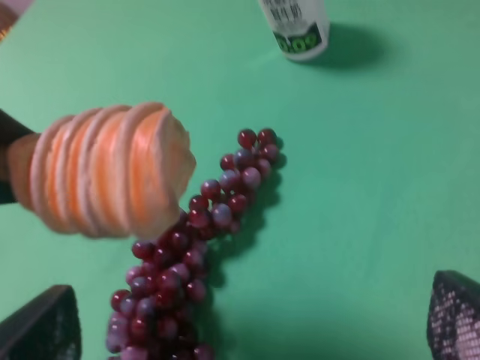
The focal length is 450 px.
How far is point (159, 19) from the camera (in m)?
0.66
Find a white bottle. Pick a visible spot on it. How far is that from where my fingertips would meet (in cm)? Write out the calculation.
Where the fingertips would meet: at (256, 300), depth ≈ 12.0 cm
White bottle: at (296, 26), depth ≈ 46.0 cm
Ahead = object depth − fingertip depth = 46.0 − 12.0 = 34.0 cm
Right of the fingertips ≈ 5.4 cm
Down from the fingertips ≈ -19.0 cm
Distance = √(ahead² + right² + down²) = √(34.0² + 5.4² + (-19.0)²) = 39.3 cm
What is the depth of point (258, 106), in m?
0.49
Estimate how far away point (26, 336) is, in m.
0.09
